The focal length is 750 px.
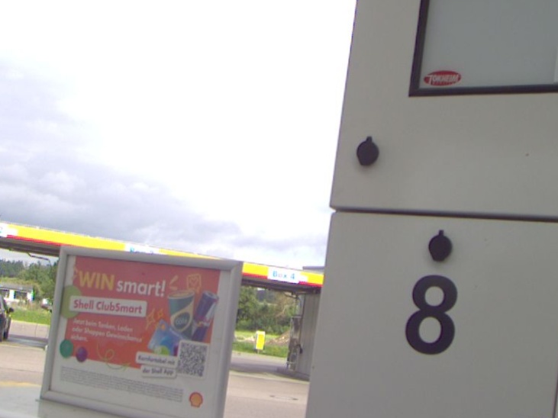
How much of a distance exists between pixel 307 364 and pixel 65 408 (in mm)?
17114

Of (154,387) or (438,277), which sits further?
(438,277)

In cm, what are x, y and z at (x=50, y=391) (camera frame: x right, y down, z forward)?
(-443, 340, 1409)

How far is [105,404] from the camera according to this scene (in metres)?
13.6

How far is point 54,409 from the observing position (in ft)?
39.2

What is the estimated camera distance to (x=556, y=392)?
27320mm

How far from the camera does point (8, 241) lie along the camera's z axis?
2760 cm

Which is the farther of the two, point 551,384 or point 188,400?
point 551,384

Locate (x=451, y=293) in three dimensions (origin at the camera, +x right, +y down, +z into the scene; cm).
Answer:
(581, 280, 2569)

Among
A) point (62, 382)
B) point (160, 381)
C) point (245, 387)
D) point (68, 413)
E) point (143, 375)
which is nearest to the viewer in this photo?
point (68, 413)

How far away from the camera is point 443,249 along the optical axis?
3298 cm

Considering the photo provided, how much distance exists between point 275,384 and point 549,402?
10825mm

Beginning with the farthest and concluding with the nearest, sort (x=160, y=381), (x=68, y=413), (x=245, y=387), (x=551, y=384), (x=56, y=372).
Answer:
(x=551, y=384)
(x=245, y=387)
(x=160, y=381)
(x=56, y=372)
(x=68, y=413)

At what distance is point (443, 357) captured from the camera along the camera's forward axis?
25.3 metres

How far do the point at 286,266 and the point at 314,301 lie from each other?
2430 millimetres

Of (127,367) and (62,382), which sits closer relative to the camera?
(62,382)

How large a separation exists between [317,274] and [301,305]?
6.24 meters

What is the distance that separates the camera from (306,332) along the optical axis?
96.1 ft

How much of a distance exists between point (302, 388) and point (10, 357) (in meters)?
9.03

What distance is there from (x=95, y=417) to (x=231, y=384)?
10317mm

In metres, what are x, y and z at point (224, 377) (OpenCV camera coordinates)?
(-1.72, 5.15, 23.42)

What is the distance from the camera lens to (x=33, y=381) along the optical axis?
50.1ft

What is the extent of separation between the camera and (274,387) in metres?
22.9
